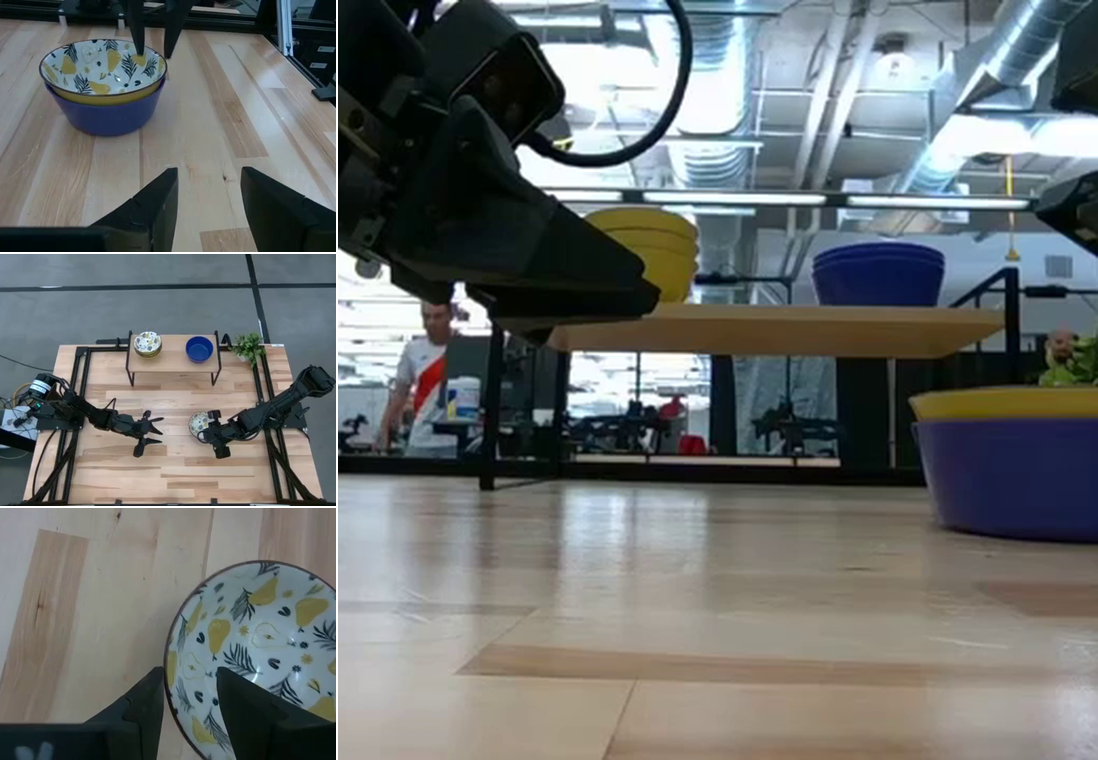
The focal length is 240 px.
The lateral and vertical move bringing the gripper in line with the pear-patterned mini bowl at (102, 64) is 0.112 metres to the left and 0.040 metres up.
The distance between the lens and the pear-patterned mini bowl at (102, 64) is 0.278 metres.
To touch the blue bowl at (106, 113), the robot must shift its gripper 0.086 metres to the left, 0.001 metres up and 0.117 metres forward.
